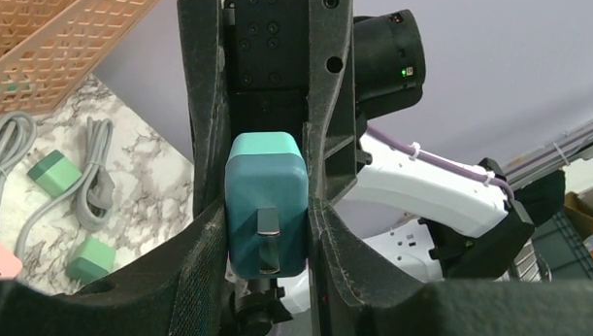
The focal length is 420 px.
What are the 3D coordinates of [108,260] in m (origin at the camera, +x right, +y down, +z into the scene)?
(-0.225, 0.110, 0.500)

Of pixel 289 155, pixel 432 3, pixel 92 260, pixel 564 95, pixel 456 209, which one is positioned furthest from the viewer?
pixel 564 95

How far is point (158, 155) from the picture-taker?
70.3 cm

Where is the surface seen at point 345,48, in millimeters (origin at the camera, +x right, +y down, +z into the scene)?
(23, -56, 194)

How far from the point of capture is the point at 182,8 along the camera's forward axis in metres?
0.201

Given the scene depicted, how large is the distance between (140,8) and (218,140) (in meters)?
0.369

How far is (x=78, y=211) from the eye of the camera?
0.516 metres

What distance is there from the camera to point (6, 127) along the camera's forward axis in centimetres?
47.7

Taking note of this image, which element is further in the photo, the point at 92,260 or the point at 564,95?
the point at 564,95

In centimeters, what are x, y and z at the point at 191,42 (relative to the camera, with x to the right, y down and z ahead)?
(-5.0, -6.0, 19.8)

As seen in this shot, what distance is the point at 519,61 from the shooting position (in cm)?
66.0

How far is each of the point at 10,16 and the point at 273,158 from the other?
50.1cm

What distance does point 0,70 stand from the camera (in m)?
0.419

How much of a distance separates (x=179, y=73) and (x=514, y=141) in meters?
0.603

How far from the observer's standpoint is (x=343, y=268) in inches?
3.36

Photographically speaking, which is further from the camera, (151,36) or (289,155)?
(151,36)

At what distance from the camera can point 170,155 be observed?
0.727 metres

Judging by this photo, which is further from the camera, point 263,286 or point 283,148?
point 263,286

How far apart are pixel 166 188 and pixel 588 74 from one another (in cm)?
69.8

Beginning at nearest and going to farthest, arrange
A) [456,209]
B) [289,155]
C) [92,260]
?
[289,155], [456,209], [92,260]

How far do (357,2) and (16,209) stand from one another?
20.91 inches

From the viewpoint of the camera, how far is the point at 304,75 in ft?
0.694

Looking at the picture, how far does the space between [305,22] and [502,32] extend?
54.5 cm
